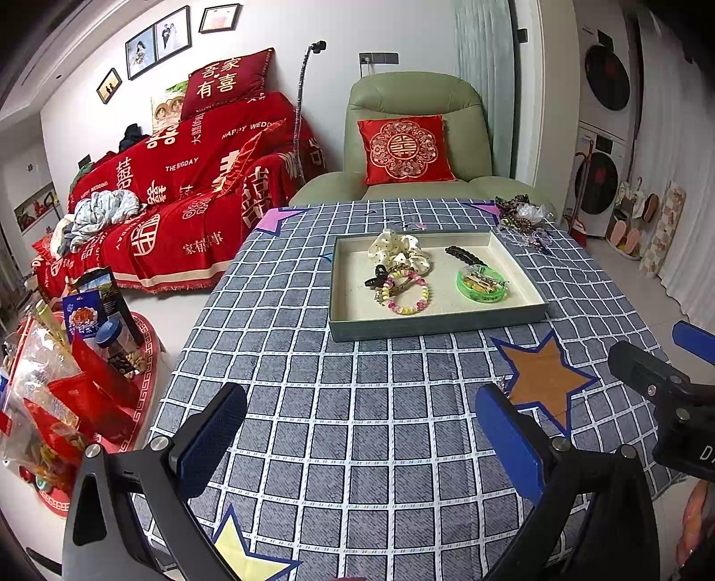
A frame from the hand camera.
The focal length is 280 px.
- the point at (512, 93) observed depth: 0.954 m.
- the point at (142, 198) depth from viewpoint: 1.427 m.
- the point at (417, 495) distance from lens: 0.195 m.
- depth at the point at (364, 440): 0.242 m.
